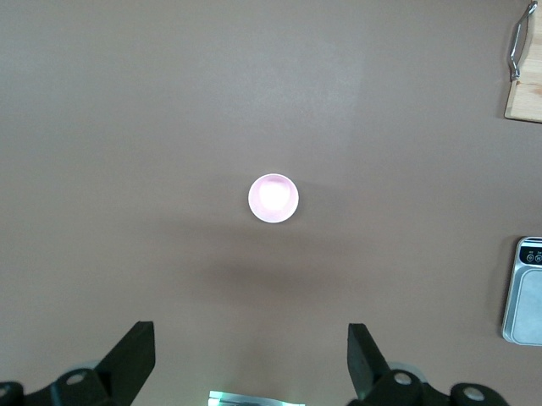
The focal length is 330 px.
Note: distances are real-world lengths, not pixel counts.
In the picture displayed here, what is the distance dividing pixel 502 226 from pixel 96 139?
73.9 centimetres

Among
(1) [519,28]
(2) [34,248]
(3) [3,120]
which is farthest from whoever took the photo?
(2) [34,248]

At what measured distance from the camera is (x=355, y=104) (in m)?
0.553

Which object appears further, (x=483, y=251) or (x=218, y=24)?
(x=483, y=251)

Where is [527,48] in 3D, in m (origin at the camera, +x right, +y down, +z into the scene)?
(0.408, -0.255, 0.525)

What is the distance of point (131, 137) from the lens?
22.53 inches

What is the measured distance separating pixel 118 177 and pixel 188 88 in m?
0.202

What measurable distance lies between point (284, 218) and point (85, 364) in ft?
1.658

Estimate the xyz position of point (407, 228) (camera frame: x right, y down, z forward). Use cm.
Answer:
(24.2, 4.0, 59.0)

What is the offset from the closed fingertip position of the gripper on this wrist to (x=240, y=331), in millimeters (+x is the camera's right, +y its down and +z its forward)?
(-53, 181, 469)

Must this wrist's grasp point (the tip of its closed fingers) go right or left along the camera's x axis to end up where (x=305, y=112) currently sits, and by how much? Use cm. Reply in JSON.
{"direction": "right", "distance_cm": 6.4}

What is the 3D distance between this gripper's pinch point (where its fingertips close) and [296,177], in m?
0.432

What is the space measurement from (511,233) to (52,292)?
866 millimetres

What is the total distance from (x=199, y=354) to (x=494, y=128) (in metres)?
0.681

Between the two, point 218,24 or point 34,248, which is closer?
point 218,24

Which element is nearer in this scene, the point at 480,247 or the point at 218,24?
the point at 218,24

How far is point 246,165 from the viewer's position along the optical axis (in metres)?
0.576

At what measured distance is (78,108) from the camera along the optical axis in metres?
0.565

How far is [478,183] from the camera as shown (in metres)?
0.572

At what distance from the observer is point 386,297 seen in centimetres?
61.4

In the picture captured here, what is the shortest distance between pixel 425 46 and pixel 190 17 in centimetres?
38.9

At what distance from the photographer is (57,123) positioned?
0.571 meters

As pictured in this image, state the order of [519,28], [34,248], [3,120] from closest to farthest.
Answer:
[519,28] < [3,120] < [34,248]

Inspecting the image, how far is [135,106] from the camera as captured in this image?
56.2 cm

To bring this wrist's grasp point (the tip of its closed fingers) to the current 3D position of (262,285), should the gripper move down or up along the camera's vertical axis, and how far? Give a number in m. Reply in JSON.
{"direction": "down", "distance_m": 0.086}

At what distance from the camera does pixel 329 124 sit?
56.0 centimetres

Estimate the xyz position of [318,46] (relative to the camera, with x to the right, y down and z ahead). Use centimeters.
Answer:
(7.3, -26.3, 53.7)
